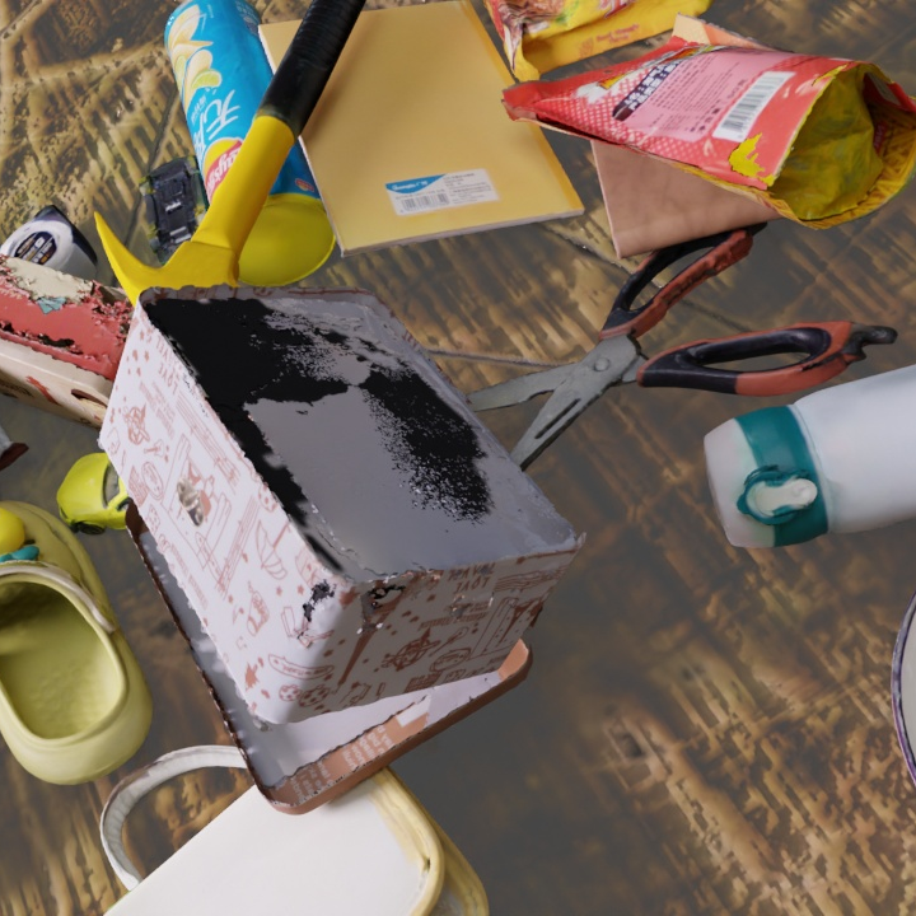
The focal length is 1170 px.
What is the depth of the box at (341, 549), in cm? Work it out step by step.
Edge pixels: (156, 290), (432, 737)
Physical span ≈ 23.0 cm
Span in pixels = sqrt((432 - 156)^2 + (737 - 290)^2) = 525 px
Depth = focal length * physical span / span in pixels = 1170 * 23.0 / 525 = 51.3 cm
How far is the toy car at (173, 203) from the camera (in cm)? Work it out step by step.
Edge pixels: (151, 170), (167, 261)
Physical span ≈ 6.0 cm
Span in pixels = sqrt((167 - 151)^2 + (261 - 170)^2) = 92 px
Depth = focal length * physical span / span in pixels = 1170 * 6.0 / 92 = 76.3 cm
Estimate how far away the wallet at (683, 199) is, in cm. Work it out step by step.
Edge pixels: (605, 215), (778, 215)
Physical span ≈ 9.3 cm
Span in pixels = 778 - 605 = 173 px
Depth = focal length * physical span / span in pixels = 1170 * 9.3 / 173 = 62.9 cm
